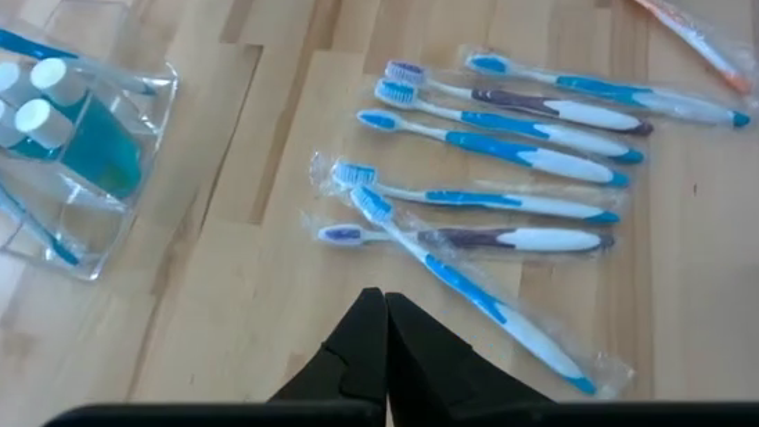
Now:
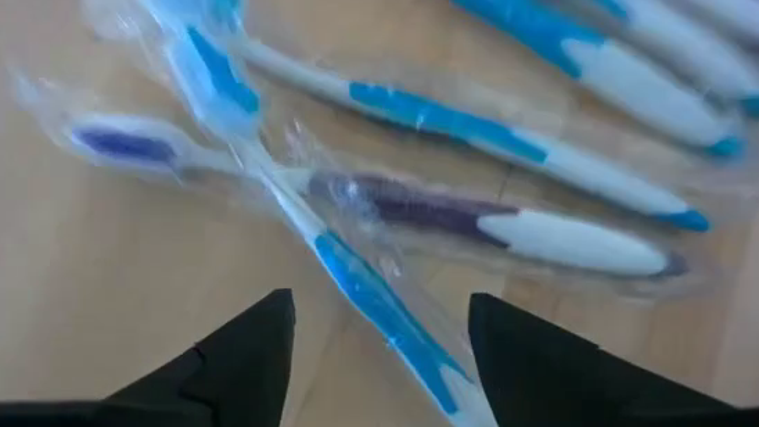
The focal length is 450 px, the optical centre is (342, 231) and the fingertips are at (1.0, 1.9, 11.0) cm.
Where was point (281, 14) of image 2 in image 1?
[390, 172]
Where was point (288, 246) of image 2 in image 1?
[413, 264]
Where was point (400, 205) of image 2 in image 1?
[460, 238]
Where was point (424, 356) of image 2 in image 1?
[486, 302]
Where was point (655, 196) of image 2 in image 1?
[582, 209]
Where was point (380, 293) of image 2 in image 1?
[457, 278]
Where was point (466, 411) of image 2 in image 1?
[510, 321]
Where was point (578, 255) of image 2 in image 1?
[551, 245]
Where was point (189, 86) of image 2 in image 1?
[362, 207]
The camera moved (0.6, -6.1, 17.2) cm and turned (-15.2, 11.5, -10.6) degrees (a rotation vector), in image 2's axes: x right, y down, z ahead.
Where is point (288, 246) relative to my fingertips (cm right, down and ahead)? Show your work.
Match in image 1: (413, 264)
Lens distortion: small
Without the rotation = (413, 264) rotated by (15.2, -11.5, 10.6) degrees = (326, 148)
Parallax in y = 148 - 246 = -98 px
Pixels from centre = 148 - 231 = -83 px
Depth = (focal length * move down - pixels from centre * move ahead) / parallax = (450 * (-6.1) - (-83) * 17.2) / (-98) = (-2745 - (-1427.6)) / (-98) = -1317.4 / (-98) = 13.4 cm
Right of the camera = (x - centre x) * depth / focal length = (288 - 342) * 13.4 / 450 = -1.6 cm
Down from the camera = (y - centre y) * depth / focal length = (246 - 231) * 13.4 / 450 = 0.4 cm
From the fingertips = (right, down, depth) - fingertips = (-1.6, 0.4, 13.4) - (1.0, 1.9, 11.0) = (-2.6, -1.5, 2.4) cm
Between the fingers? no
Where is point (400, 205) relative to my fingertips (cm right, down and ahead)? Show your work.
Match in image 1: (460, 238)
Lens distortion: small
Without the rotation = (460, 238) rotated by (15.2, -11.5, 10.6) degrees = (377, 132)
Parallax in y = 132 - 205 = -73 px
Pixels from centre = 132 - 231 = -99 px
Depth = (focal length * move down - pixels from centre * move ahead) / parallax = (450 * (-6.1) - (-99) * 17.2) / (-73) = (-2745 - (-1702.8)) / (-73) = -1042.2 / (-73) = 14.3 cm
Right of the camera = (x - centre x) * depth / focal length = (400 - 342) * 14.3 / 450 = 1.8 cm
Down from the camera = (y - centre y) * depth / focal length = (205 - 231) * 14.3 / 450 = -0.8 cm
From the fingertips = (right, down, depth) - fingertips = (1.8, -0.8, 14.3) - (1.0, 1.9, 11.0) = (0.8, -2.7, 3.3) cm
Between the fingers? no
